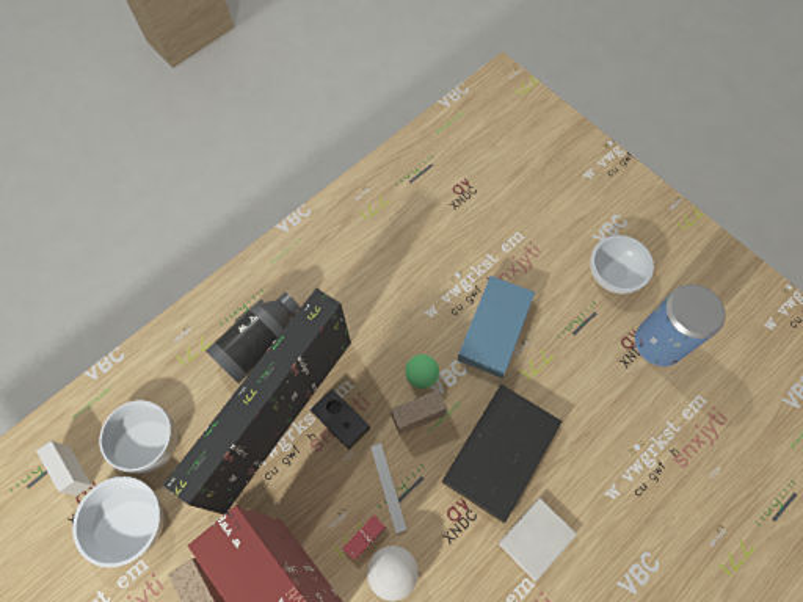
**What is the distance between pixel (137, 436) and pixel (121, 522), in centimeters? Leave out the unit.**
10.1

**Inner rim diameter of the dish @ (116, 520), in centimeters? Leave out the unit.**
9.1

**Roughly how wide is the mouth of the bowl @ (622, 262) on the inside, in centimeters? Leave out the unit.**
7.3

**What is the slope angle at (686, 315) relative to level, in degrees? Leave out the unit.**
1

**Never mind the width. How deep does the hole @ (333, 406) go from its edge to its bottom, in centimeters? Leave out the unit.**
2.0

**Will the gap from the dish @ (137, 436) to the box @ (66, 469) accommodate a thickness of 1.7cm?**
yes

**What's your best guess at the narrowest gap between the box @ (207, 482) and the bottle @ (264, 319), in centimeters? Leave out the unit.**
3.2

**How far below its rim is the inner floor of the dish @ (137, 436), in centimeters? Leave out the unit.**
2.8

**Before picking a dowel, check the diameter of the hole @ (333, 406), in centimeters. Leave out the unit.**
1.9

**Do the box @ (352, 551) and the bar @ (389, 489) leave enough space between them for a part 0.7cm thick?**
yes

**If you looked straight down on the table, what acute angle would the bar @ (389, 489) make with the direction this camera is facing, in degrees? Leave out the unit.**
16

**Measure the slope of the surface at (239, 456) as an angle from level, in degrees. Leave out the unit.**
90

